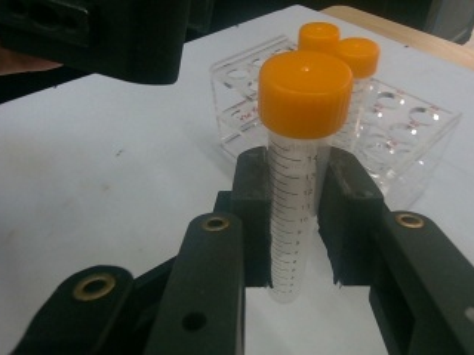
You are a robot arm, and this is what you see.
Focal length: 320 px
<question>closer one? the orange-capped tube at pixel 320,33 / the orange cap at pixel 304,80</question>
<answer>orange cap</answer>
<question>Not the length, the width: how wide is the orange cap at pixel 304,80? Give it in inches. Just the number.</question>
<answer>0.7</answer>
